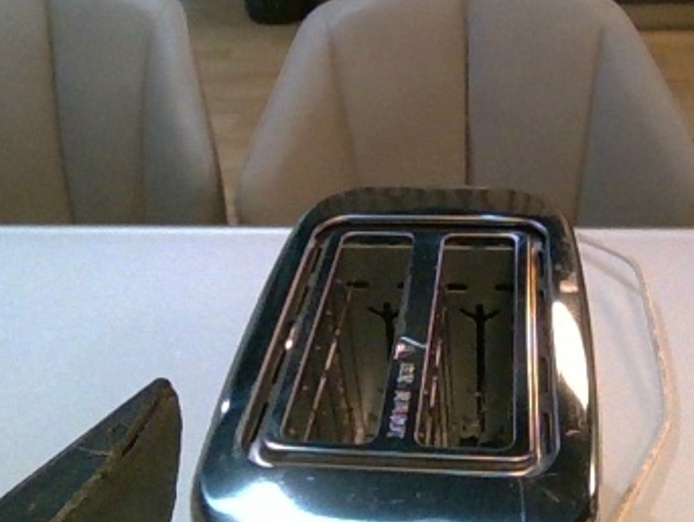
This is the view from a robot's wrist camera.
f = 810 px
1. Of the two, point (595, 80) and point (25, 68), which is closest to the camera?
point (595, 80)
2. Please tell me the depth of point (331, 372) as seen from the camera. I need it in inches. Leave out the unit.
15.0
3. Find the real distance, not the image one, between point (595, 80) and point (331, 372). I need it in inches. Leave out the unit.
23.8
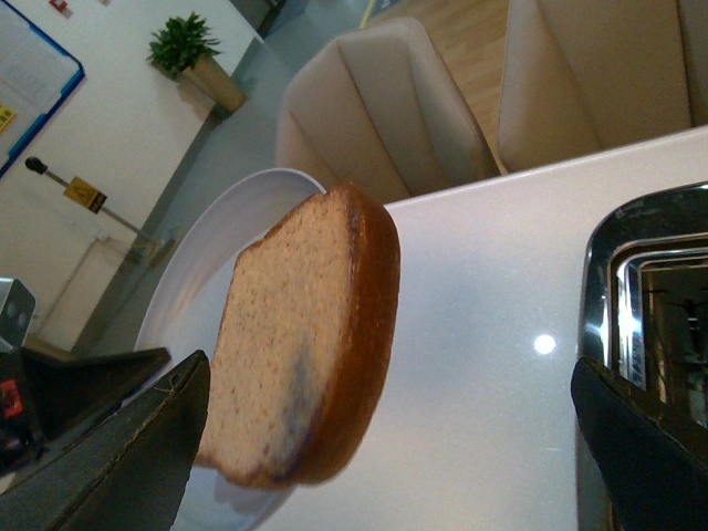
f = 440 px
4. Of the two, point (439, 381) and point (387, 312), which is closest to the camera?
point (387, 312)
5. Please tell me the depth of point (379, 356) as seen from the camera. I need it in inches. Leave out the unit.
4.6
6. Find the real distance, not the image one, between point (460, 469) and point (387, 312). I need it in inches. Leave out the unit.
15.0
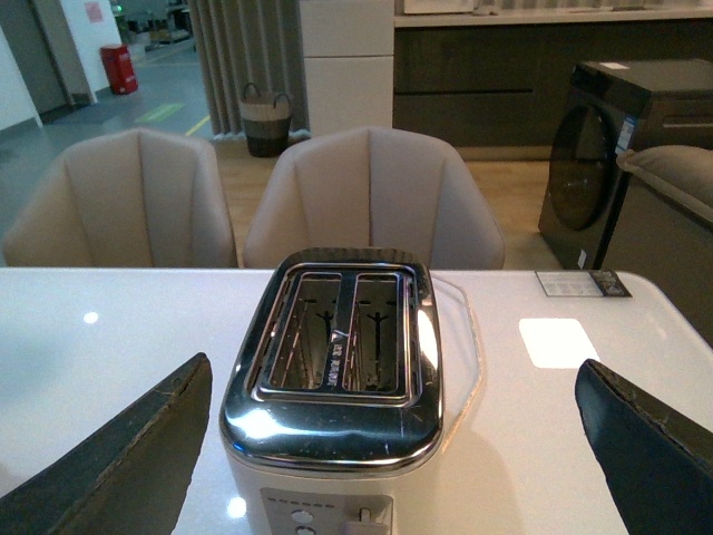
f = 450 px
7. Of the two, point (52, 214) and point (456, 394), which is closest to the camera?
point (456, 394)
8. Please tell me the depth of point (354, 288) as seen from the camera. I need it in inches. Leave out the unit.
15.9
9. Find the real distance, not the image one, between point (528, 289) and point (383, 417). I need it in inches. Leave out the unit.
20.0
